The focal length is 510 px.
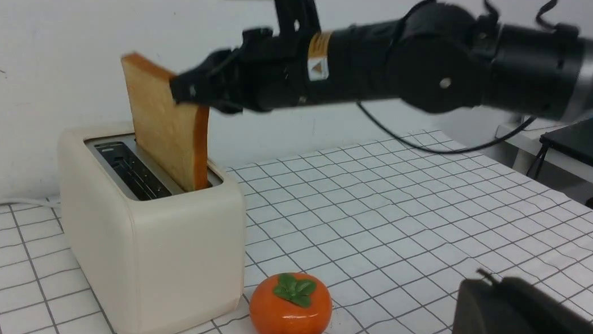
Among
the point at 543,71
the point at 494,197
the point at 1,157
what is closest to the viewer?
the point at 543,71

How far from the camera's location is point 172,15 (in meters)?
0.711

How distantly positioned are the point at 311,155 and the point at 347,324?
432 millimetres

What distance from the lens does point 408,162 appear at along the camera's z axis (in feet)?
3.205

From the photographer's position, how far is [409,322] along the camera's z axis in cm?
57.0

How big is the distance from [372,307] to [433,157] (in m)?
0.500

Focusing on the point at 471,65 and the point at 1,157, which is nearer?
the point at 471,65

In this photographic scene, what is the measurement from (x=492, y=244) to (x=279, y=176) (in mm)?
344

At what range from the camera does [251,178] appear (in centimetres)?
82.8

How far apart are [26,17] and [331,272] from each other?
0.477 meters

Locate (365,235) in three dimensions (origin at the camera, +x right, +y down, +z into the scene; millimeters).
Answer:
(98, 97, 720)

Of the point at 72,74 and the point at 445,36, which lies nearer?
the point at 445,36

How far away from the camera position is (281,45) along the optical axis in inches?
15.17

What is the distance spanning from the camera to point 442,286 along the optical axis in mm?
639

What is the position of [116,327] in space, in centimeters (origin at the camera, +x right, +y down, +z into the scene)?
(-16.7, 14.9, 47.1)

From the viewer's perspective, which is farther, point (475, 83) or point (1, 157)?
point (1, 157)

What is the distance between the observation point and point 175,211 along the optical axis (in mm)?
437

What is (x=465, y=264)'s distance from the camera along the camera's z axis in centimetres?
69.0

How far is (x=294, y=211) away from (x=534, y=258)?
347 mm

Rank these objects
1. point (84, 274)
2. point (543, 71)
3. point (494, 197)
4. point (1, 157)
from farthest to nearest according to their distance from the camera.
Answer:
point (494, 197)
point (1, 157)
point (84, 274)
point (543, 71)

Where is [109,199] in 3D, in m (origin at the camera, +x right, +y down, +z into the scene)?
(-0.159, 0.028, 0.436)

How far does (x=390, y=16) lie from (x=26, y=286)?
2.312ft

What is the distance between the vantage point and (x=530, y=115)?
0.335 meters
